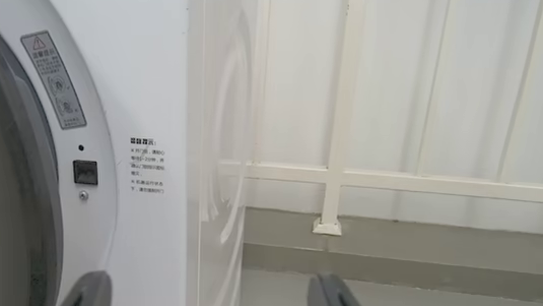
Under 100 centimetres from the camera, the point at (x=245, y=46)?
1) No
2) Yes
2
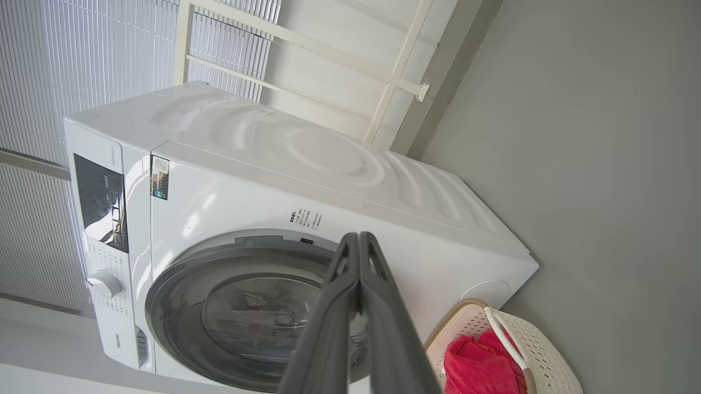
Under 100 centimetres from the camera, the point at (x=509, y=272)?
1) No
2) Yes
2
